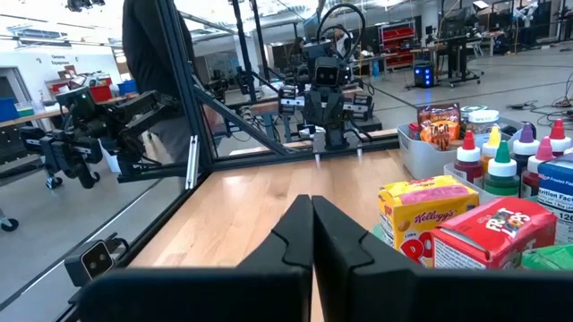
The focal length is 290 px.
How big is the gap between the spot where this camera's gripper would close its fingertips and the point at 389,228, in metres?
0.176

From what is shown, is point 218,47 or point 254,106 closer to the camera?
point 254,106

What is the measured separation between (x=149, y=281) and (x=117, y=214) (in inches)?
125.83

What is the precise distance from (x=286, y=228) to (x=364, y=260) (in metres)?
0.023

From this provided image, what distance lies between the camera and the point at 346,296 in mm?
64

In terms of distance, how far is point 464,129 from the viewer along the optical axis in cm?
56.2

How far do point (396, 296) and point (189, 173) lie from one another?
2.411 feet

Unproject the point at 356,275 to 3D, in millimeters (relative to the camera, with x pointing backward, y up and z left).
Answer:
(-58, -23, -14)

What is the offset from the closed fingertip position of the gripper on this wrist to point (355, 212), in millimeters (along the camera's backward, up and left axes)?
(-370, -69, -106)

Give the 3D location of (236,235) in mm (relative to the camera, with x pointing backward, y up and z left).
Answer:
(-476, -125, 79)

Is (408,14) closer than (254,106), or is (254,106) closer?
(254,106)

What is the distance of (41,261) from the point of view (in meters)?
2.185

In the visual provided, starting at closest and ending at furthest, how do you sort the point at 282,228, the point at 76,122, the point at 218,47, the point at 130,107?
the point at 282,228 → the point at 76,122 → the point at 130,107 → the point at 218,47

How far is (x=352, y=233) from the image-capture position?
0.241 ft

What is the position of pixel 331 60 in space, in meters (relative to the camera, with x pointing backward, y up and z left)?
(-0.560, 0.191, -0.090)

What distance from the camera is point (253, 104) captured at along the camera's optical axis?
215.6cm

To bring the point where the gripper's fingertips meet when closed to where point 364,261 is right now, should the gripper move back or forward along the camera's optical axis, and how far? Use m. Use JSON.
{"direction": "back", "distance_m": 0.049}

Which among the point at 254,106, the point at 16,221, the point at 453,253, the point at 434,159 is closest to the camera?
the point at 453,253

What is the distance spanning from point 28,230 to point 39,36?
11.367ft

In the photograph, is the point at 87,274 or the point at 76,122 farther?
the point at 76,122

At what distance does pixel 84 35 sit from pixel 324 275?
20.831ft

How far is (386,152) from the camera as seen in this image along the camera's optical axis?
0.721 meters

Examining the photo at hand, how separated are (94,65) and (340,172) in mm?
5855

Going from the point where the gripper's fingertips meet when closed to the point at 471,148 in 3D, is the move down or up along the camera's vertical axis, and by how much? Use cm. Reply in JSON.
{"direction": "up", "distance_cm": 3.4}

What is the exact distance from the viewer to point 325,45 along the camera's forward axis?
1.962 feet

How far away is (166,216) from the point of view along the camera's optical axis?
1.931ft

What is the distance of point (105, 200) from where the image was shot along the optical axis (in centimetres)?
317.9
